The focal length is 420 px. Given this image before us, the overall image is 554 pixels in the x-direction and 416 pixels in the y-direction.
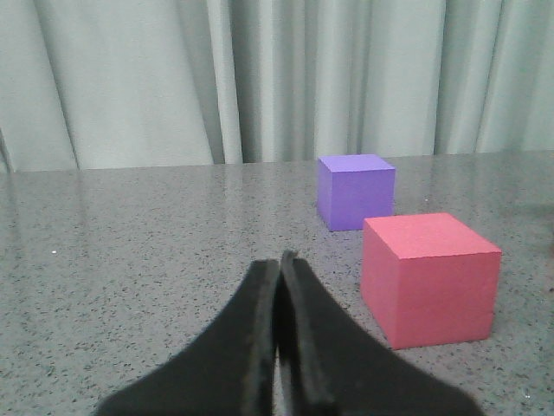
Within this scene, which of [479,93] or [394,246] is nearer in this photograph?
[394,246]

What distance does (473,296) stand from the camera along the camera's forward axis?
0.243m

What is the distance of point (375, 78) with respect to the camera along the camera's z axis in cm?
66.5

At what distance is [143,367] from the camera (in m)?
0.237

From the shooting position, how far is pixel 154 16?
0.577 m

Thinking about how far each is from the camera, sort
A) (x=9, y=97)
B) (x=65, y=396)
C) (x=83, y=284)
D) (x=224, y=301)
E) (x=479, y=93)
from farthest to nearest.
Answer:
1. (x=479, y=93)
2. (x=9, y=97)
3. (x=83, y=284)
4. (x=224, y=301)
5. (x=65, y=396)

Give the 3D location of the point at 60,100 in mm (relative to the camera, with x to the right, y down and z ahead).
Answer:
(-308, -125, 606)

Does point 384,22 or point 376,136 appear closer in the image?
point 384,22

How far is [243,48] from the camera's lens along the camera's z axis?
2.039ft

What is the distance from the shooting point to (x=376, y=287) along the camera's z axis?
269 millimetres

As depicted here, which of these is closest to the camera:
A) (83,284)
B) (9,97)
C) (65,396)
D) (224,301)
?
(65,396)

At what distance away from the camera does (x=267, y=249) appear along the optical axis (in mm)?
373

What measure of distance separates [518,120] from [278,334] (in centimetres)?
73.9

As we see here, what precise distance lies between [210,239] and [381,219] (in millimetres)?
175

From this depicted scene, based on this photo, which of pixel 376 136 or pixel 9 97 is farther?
pixel 376 136

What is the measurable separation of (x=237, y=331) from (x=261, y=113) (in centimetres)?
58.6

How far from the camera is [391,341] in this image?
0.249 m

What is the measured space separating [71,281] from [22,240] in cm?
11.2

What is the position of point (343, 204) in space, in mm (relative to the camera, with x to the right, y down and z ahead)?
(61, 14, 397)

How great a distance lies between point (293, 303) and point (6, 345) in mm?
245

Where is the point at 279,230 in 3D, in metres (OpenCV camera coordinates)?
(0.001, 0.040, 0.411)

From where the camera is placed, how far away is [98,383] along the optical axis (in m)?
0.227

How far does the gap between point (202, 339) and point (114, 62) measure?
0.595m
